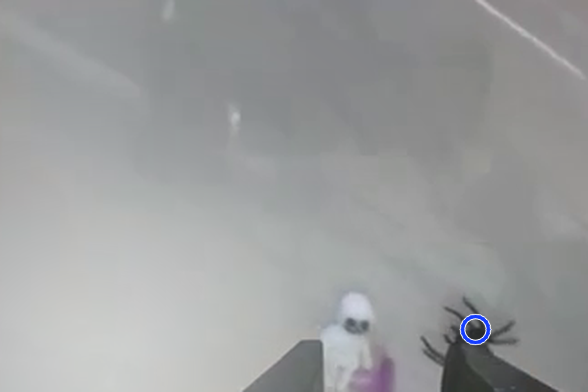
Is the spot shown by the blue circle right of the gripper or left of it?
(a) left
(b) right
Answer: (b) right
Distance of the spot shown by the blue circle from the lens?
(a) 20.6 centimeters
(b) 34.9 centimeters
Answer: (a) 20.6 centimeters
